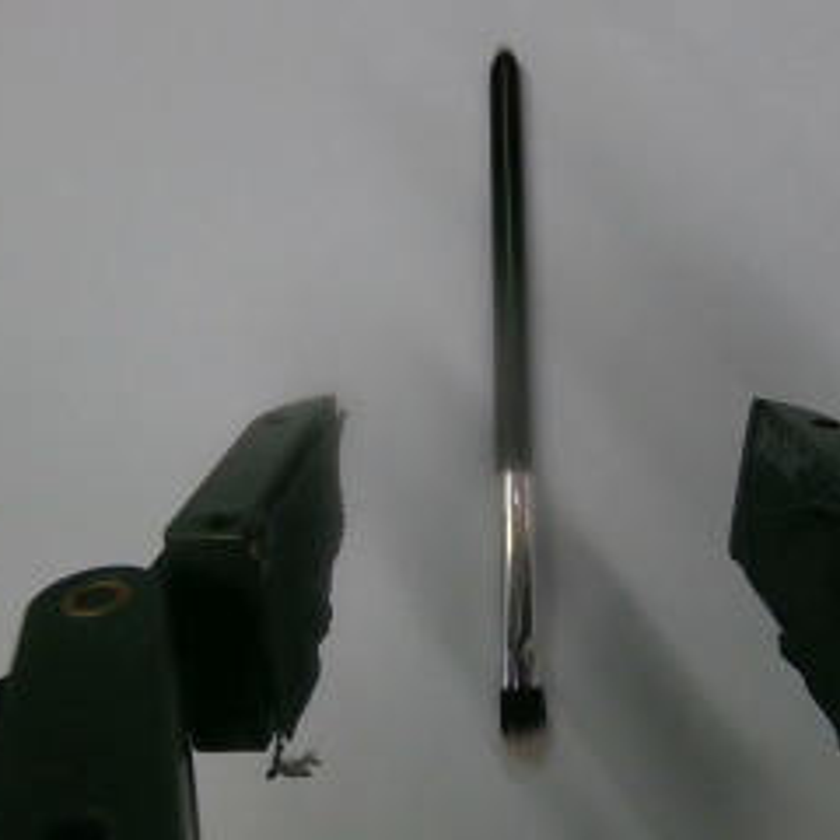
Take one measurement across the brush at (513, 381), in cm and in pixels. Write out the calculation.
Real size ≈ 15.2 cm
Edge pixels: (505, 50), (523, 736)
Size in pixels = sqrt((523 - 505)^2 + (736 - 50)^2) = 686 px
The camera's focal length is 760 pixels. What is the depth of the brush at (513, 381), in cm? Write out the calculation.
Distance = focal length * real size / size in pixels = 760 * 15.2 / 686 = 16.8 cm
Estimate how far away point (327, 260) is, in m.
0.17
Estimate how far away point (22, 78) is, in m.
0.19
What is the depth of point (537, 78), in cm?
18.1
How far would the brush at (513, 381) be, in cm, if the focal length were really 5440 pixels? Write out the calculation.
Distance = focal length * real size / size in pixels = 5440 * 15.2 / 686 = 120.5 cm
